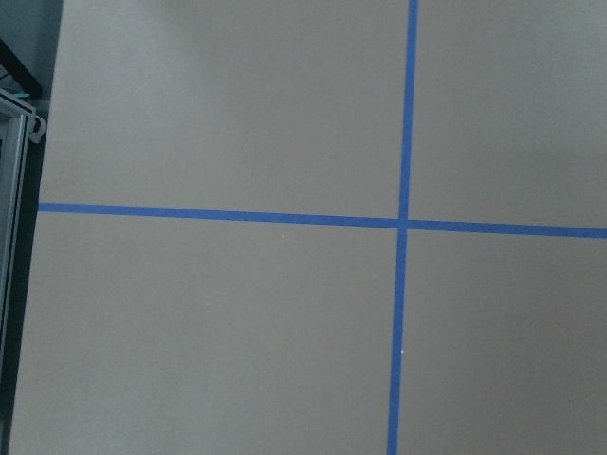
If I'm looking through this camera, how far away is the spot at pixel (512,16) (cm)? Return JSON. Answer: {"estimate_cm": 47.3}
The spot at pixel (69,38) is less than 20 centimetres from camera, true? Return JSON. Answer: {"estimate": false}
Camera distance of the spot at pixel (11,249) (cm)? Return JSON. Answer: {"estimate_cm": 89.8}
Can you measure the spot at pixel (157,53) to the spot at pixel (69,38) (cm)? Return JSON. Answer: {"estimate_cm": 10.8}
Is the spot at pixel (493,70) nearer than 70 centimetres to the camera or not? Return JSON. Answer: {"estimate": true}
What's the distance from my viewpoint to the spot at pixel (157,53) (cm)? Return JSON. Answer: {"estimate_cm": 49.9}
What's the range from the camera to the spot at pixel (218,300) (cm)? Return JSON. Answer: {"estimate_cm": 46.8}
